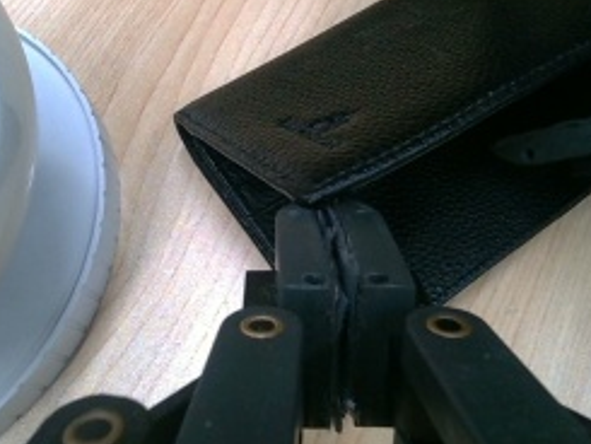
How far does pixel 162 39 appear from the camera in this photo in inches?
7.79

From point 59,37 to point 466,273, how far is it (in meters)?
0.171

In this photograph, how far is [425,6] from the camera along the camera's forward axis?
6.62 inches

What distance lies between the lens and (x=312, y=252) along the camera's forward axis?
0.088 metres

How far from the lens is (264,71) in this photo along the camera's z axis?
6.60 inches

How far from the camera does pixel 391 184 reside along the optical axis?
0.572ft

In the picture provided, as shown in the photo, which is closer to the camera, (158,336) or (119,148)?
(158,336)

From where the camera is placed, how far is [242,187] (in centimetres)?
16.5

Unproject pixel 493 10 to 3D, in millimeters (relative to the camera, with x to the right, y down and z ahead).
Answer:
(57, -61, 152)

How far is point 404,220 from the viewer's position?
170 mm

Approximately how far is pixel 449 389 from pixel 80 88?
0.159 metres

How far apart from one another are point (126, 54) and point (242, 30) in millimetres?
45

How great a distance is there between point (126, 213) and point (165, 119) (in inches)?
1.48

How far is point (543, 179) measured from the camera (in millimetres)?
176

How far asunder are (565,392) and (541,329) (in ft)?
0.062

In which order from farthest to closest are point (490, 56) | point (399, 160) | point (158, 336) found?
1. point (158, 336)
2. point (490, 56)
3. point (399, 160)

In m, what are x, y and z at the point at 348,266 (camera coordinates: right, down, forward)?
(0.008, 0.007, 0.085)

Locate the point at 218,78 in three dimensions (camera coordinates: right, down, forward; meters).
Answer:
(-0.029, -0.053, 0.193)

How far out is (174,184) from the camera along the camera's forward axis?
0.177 m

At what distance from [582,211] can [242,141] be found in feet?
0.392

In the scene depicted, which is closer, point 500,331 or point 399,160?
point 399,160

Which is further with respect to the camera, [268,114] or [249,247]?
[249,247]

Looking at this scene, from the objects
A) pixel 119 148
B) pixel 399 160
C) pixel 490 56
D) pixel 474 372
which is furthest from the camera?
pixel 119 148
